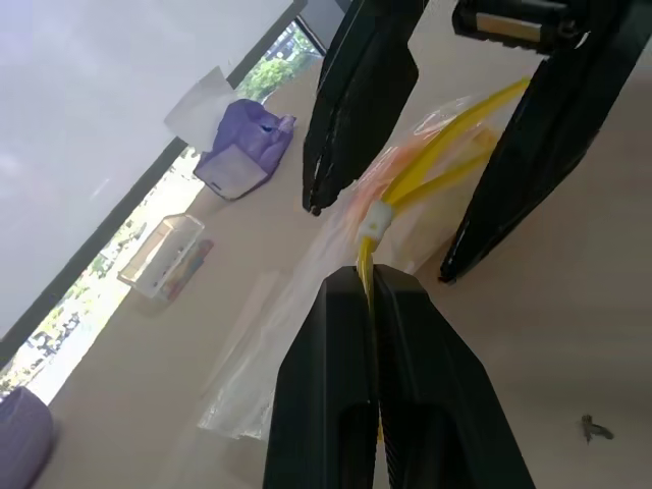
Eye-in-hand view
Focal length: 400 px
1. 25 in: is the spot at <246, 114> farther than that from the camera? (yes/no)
No
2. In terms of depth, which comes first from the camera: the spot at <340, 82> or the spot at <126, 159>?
spot at <340, 82>
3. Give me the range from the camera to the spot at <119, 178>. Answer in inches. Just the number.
31.9
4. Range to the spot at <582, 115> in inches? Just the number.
3.6
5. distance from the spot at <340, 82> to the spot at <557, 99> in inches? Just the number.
2.1
